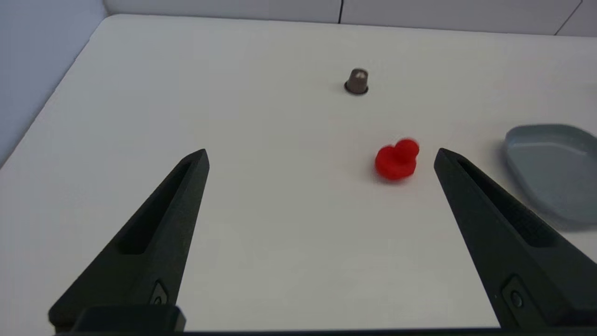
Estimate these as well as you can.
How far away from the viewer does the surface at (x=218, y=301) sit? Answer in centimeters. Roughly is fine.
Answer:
Its depth is about 27 cm.
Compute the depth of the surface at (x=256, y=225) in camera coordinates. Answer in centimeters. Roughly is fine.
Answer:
31 cm or so.
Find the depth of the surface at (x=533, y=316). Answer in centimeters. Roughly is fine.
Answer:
Somewhere near 7 cm.
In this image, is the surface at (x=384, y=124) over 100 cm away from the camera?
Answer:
Nope.
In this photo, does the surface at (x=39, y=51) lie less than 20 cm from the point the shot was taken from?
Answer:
Nope.
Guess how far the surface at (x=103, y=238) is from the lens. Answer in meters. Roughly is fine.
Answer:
I'd say 0.29 m.
